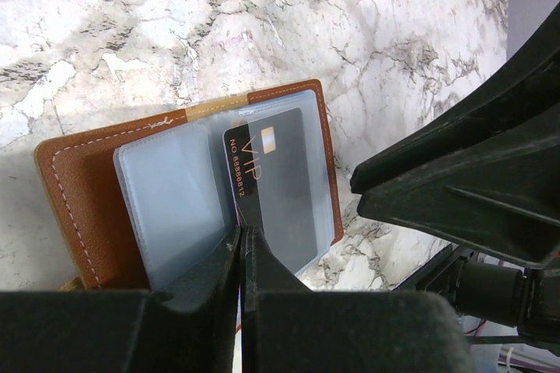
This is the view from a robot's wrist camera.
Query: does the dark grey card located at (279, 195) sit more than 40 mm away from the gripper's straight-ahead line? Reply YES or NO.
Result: NO
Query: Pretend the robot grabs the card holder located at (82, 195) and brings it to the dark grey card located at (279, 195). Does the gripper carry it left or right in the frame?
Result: right
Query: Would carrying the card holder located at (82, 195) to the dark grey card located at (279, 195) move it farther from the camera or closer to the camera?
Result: farther
